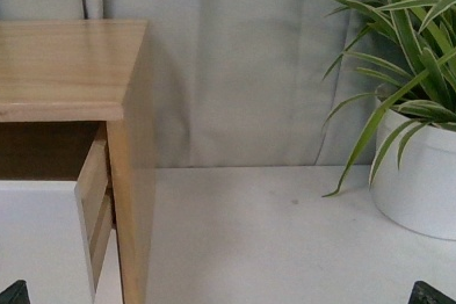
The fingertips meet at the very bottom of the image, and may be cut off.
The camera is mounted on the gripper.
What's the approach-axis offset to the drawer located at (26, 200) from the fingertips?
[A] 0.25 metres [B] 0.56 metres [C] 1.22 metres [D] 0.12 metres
D
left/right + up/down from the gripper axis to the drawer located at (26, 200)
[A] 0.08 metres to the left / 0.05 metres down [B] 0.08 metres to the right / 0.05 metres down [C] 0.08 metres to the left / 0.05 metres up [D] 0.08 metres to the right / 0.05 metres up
A
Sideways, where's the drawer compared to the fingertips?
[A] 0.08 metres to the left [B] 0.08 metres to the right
A
